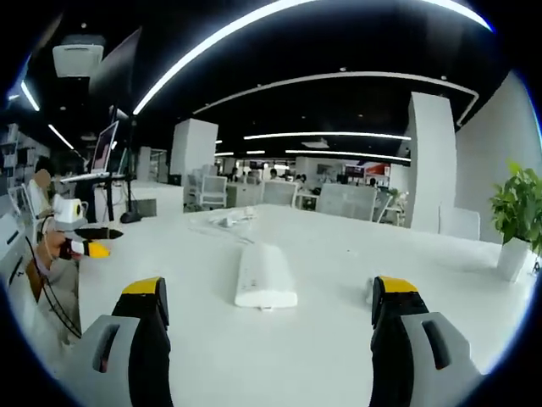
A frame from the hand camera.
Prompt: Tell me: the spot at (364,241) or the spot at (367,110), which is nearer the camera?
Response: the spot at (364,241)

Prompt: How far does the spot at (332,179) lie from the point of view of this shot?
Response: about 4.48 metres

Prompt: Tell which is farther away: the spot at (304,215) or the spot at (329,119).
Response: the spot at (329,119)

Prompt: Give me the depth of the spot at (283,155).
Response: about 4.92 metres

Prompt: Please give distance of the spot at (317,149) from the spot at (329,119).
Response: about 1.00 metres

